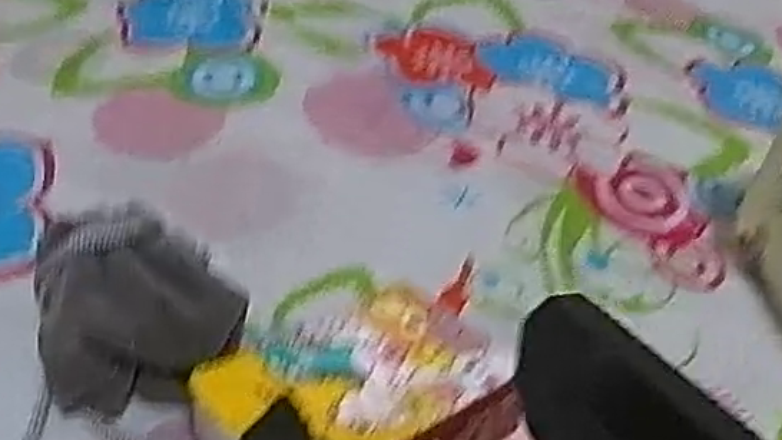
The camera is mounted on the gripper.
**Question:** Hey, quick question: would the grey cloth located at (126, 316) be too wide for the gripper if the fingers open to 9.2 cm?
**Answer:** No

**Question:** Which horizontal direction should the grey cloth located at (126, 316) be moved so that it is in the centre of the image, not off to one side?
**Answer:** Right

